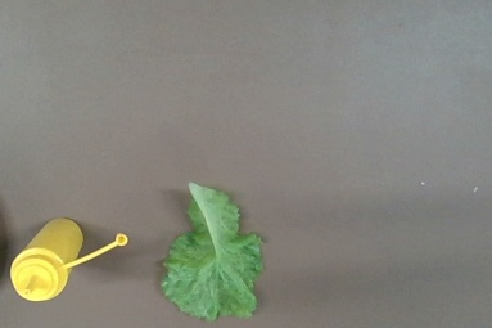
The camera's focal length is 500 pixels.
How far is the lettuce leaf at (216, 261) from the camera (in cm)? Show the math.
Actual span ≈ 13.7 cm
Opposite edges: (200, 317), (234, 203)
Span in the image = √((234 - 200)² + (317 - 203)²) = 119 px
Depth = focal length · actual span / span in the image = 500 · 13.7 / 119 = 57.6 cm
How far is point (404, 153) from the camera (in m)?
0.558
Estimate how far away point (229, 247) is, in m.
0.553
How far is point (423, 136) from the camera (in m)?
0.554
